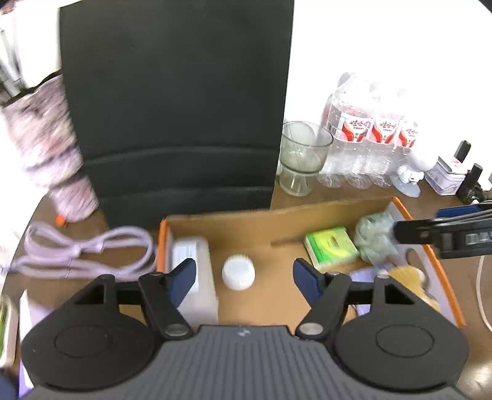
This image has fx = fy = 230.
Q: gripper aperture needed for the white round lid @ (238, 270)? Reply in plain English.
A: 3.9 centimetres
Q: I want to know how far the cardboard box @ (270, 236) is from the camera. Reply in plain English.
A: That's 30.2 centimetres.
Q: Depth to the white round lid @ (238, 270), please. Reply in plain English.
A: I'd estimate 26.9 centimetres.
